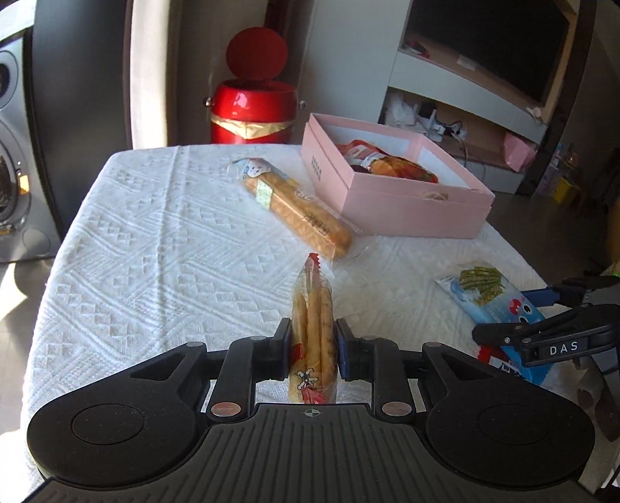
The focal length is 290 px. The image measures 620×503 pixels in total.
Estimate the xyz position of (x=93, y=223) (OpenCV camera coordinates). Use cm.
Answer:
(-21.9, -3.2, 23.2)

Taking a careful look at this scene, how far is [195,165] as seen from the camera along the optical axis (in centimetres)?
34.8

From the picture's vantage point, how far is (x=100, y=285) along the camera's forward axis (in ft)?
0.61

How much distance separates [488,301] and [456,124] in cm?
216.8

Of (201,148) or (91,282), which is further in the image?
(201,148)

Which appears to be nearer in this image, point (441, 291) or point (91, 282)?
point (91, 282)

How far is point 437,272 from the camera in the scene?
27.6 cm

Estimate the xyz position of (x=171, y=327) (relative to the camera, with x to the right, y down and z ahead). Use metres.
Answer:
(-0.096, 0.049, 0.179)

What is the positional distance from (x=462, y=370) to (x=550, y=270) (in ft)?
6.74

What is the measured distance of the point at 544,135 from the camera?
1.80m

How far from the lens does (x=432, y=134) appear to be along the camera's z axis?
1.75 meters

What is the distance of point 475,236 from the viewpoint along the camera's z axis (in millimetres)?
339

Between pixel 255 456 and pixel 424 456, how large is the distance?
33 mm

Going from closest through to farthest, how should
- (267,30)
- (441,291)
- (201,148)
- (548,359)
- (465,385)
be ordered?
(465,385) → (548,359) → (441,291) → (201,148) → (267,30)

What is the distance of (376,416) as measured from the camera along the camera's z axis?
2.37 inches

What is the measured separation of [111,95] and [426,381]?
85.1 centimetres

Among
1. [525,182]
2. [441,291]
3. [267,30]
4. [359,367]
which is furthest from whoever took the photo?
[525,182]

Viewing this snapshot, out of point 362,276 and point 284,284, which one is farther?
point 362,276

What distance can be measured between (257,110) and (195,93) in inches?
15.12

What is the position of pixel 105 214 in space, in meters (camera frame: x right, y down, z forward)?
(-0.215, -0.043, 0.246)

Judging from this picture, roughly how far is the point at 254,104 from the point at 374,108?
86.4cm

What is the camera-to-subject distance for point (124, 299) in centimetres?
18.5

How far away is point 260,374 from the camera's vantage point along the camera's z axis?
0.10m
